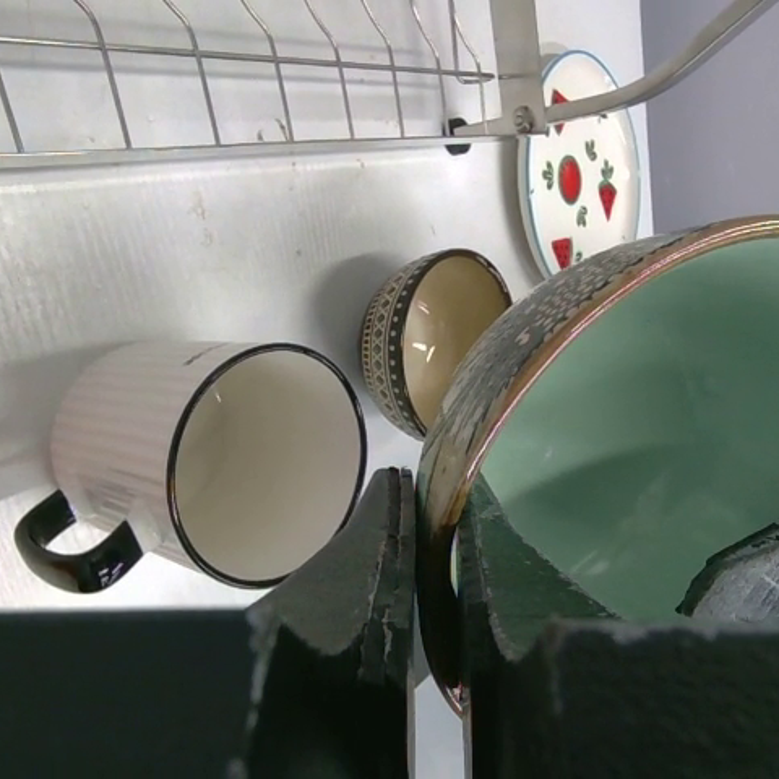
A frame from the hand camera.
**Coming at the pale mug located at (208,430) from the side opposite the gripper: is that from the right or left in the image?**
Left

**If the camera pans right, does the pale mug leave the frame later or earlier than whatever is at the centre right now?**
Earlier

